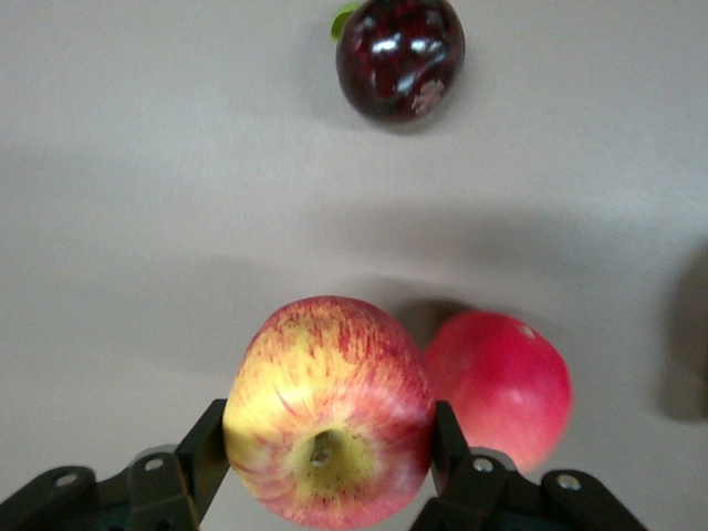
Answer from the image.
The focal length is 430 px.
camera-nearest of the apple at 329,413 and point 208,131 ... the apple at 329,413
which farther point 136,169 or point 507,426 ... point 136,169
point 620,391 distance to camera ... 25.7cm
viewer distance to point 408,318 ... 25.8cm
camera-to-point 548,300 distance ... 25.1cm
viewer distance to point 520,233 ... 24.6cm
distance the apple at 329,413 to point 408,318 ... 14.6cm
